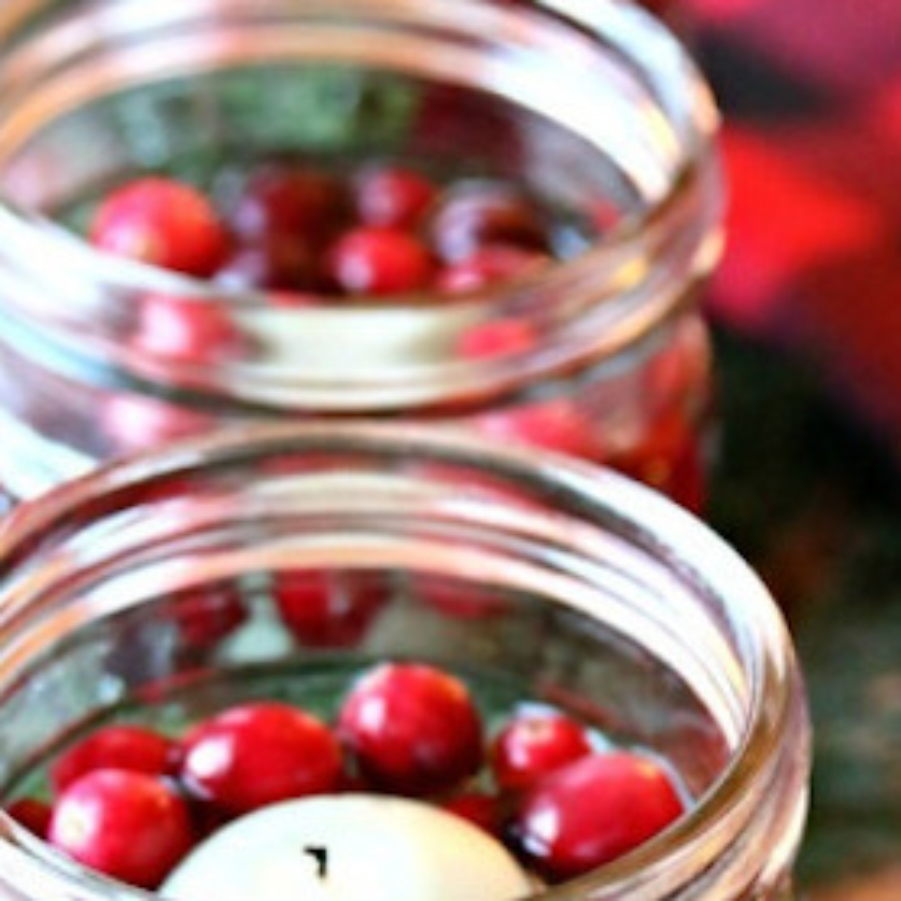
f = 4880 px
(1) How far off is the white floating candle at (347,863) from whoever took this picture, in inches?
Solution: 17.8
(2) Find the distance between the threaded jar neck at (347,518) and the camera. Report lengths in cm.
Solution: 49.6
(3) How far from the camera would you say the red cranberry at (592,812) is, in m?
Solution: 0.463
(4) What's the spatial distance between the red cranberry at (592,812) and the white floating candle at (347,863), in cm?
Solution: 2.6
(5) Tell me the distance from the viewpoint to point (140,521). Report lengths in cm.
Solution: 48.8
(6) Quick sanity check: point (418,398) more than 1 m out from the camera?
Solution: no
